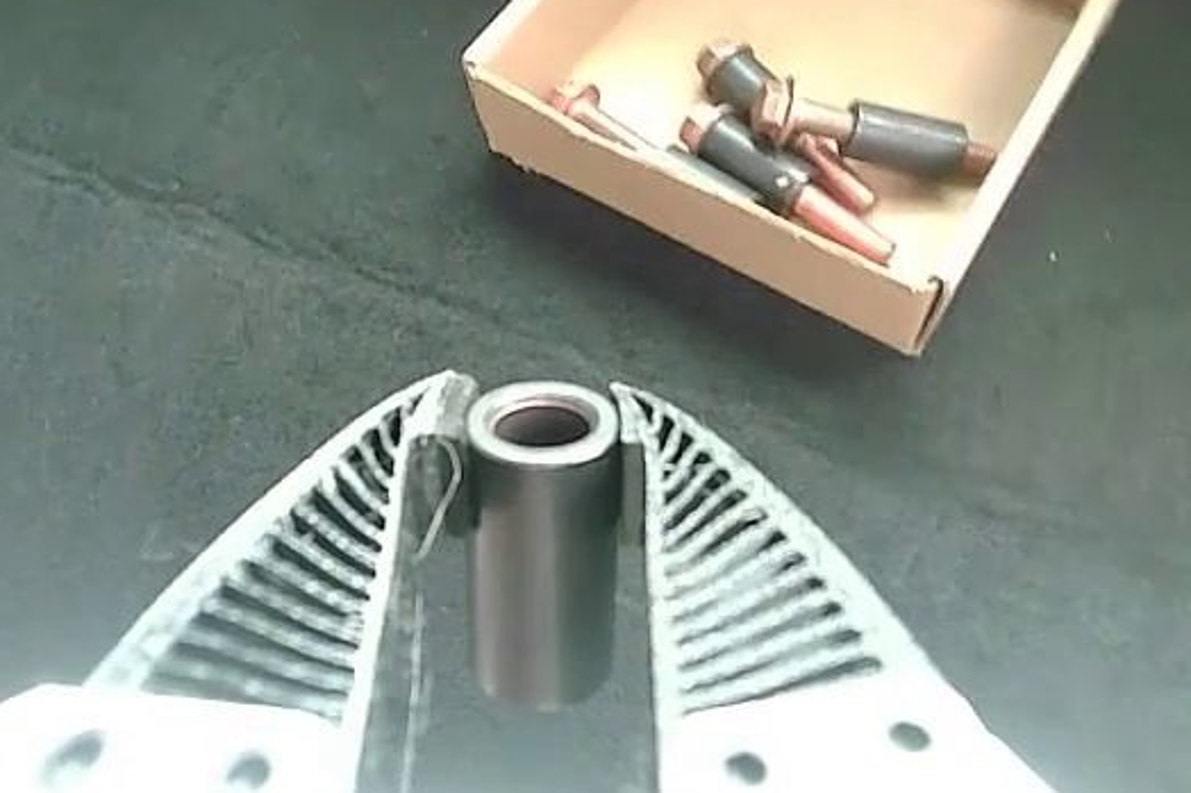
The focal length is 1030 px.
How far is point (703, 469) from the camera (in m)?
0.115
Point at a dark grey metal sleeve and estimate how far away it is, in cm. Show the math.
Location: (539, 557)
Opposite edges: (544, 382), (544, 707)
Apparent size = 707 - 382 = 325 px
True size: about 4.1 cm
Depth = focal length * true size / apparent size = 1030 * 4.1 / 325 = 13.0 cm
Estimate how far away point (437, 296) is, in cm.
33.4
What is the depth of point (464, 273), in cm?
33.8
